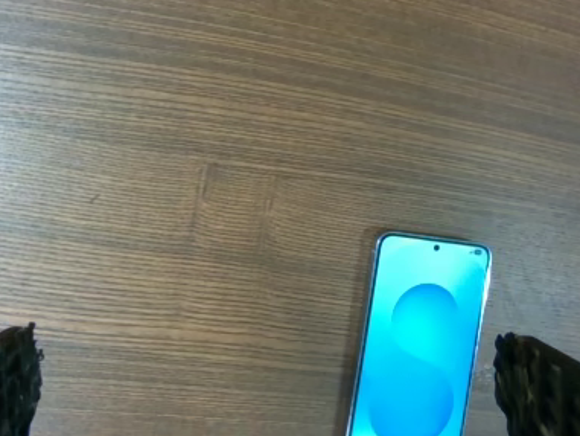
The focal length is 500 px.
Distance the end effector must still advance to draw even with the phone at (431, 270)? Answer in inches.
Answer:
6.2 inches
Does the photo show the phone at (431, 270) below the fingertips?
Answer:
nope
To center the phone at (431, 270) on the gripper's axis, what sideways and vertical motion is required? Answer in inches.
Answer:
right: 3.4 inches / down: 3.7 inches
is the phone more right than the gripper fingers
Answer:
yep
